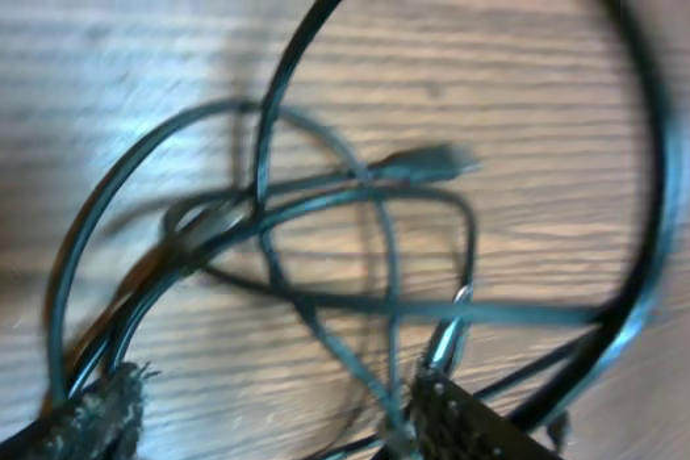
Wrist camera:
**Find the left/right offset of the small plug at x=437, y=163 relative to the tips of the gripper. Measure in centimetres. Digits only. Count right as positive.**
6.6

**Point the gripper at the small plug at x=437, y=163: going by the camera picture, up or down?**
up

**By how much should the gripper move forward to bring its tips level with the small plug at x=437, y=163? Measure in centimetres. Digits only.**
10.9

